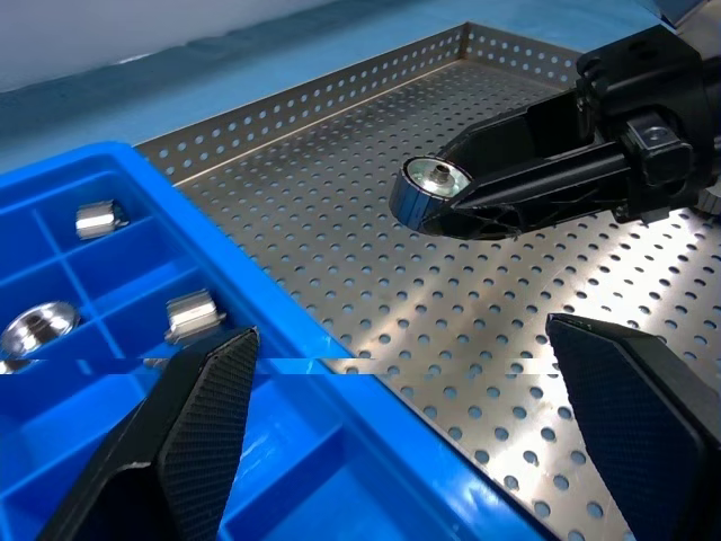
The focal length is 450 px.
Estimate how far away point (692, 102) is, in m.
0.138
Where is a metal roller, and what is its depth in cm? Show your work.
Location: (429, 180)
Opposite edges: (393, 213), (449, 162)
Apparent span = sqrt((449 - 393)**2 + (213 - 162)**2) = 76 px
Real span ~ 3.2 cm
Distance = focal length * real span / apparent span = 450 * 3.2 / 76 = 18.9 cm
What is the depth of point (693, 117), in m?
0.138
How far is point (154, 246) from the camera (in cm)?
26.2
